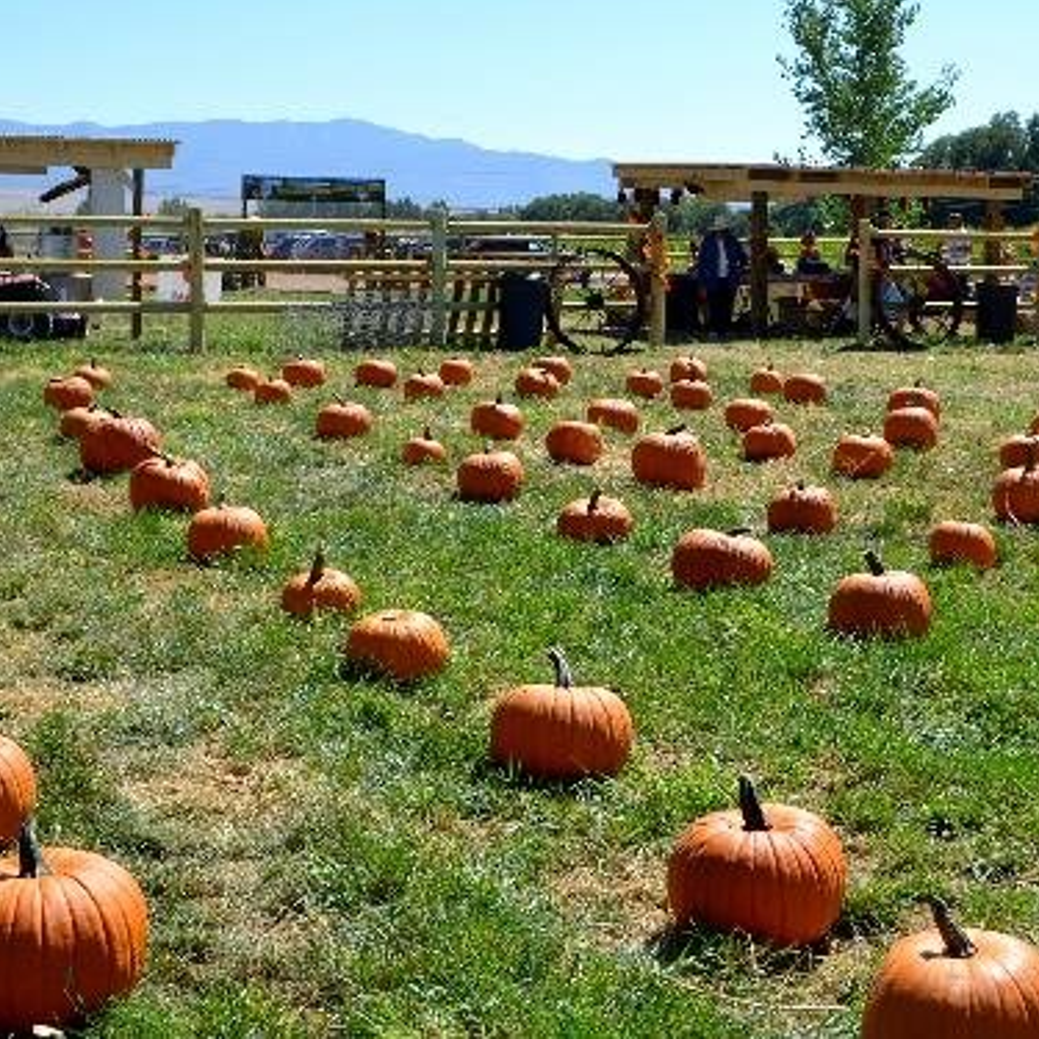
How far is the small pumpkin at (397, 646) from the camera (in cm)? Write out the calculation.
Endpoints: (342, 647), (451, 647)
True span ≈ 38.6 cm
Apparent span = 451 - 342 = 109 px
Focal length ≈ 1910 px
Depth = focal length · true span / apparent span = 1910 · 38.6 / 109 = 676.4 cm
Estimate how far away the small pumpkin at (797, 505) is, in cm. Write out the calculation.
Endpoints: (766, 508), (838, 508)
True span ≈ 37.0 cm
Apparent span = 838 - 766 = 72 px
Depth = focal length · true span / apparent span = 1910 · 37.0 / 72 = 981.5 cm
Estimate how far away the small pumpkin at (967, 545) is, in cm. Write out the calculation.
Endpoints: (927, 541), (998, 548)
True span ≈ 33.4 cm
Apparent span = √((998 - 927)² + (548 - 541)²) = 71 px
Depth = focal length · true span / apparent span = 1910 · 33.4 / 71 = 898.5 cm
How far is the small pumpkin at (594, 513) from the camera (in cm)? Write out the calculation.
Endpoints: (556, 521), (634, 521)
True span ≈ 38.9 cm
Apparent span = 634 - 556 = 78 px
Depth = focal length · true span / apparent span = 1910 · 38.9 / 78 = 952.6 cm
